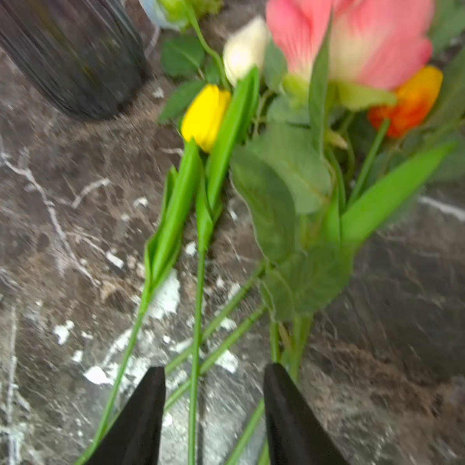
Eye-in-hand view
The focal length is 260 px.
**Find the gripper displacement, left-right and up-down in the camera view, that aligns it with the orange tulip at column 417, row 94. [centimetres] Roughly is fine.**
Right: 12cm, up: 9cm

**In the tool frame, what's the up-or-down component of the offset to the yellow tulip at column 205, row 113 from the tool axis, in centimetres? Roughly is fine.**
Up: 8cm

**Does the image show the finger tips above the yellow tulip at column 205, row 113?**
No

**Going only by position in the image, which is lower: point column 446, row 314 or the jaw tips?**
The jaw tips

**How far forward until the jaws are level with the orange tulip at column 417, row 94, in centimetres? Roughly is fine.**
11cm

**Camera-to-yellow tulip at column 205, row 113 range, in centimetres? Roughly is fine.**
20cm

